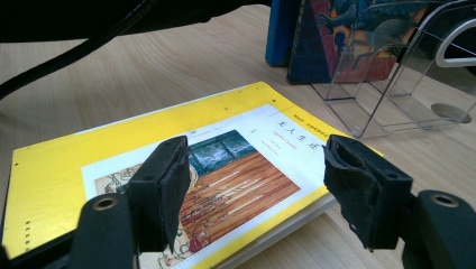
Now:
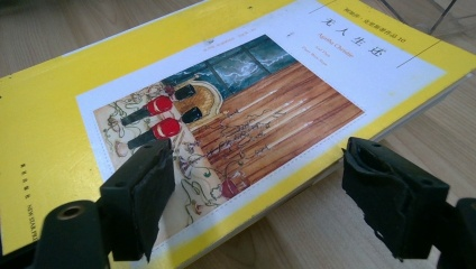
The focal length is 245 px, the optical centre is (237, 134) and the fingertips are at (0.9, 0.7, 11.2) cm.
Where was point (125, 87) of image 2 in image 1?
[122, 163]
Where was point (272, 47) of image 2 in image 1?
[239, 139]
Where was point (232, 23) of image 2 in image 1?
[211, 119]
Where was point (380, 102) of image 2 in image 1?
[312, 182]
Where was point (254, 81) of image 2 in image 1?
[223, 164]
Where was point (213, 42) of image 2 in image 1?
[196, 132]
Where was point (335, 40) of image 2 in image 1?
[285, 137]
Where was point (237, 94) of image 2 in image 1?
[209, 173]
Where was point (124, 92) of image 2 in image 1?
[121, 166]
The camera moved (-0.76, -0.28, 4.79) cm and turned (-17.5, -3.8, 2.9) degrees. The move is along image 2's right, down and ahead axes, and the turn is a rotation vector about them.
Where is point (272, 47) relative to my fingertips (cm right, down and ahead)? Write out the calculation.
Same point in image 1: (239, 139)
Lens distortion: small
Corrected for the turn = (239, 139) rotated by (17.5, 3.8, -2.9) degrees = (254, 62)
Parallax in x = 254 - 272 = -18 px
Pixels from centre = 254 - 237 = 17 px
Depth = (focal length * move right - pixels from centre * move ahead) / parallax = (245 * (-0.76) - 17 * 4.79) / (-18) = (-186.2 - 81.43) / (-18) = -267.63 / (-18) = 14.9 cm
Right of the camera = (x - centre x) * depth / focal length = (272 - 237) * 14.9 / 245 = 2.1 cm
Down from the camera = (y - centre y) * depth / focal length = (47 - 134) * 14.9 / 245 = -5.3 cm
Offset = (right, down, depth) - fingertips = (2.1, -5.3, 14.9) - (0.9, 0.7, 11.2) = (1.2, -6.0, 3.7) cm
Between the fingers? no
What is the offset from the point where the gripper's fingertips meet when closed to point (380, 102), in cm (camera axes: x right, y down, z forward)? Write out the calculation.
Same point in image 1: (312, 182)
Lens distortion: small
Corrected for the turn = (312, 182) rotated by (17.5, 3.8, -2.9) degrees = (330, 102)
Parallax in x = 330 - 380 = -50 px
Pixels from centre = 330 - 237 = 93 px
Depth = (focal length * move right - pixels from centre * move ahead) / parallax = (245 * (-0.76) - 93 * 4.79) / (-50) = (-186.2 - 445.47) / (-50) = -631.67 / (-50) = 12.6 cm
Right of the camera = (x - centre x) * depth / focal length = (380 - 237) * 12.6 / 245 = 7.4 cm
Down from the camera = (y - centre y) * depth / focal length = (102 - 134) * 12.6 / 245 = -1.6 cm
Offset = (right, down, depth) - fingertips = (7.4, -1.6, 12.6) - (0.9, 0.7, 11.2) = (6.5, -2.3, 1.4) cm
Between the fingers? no
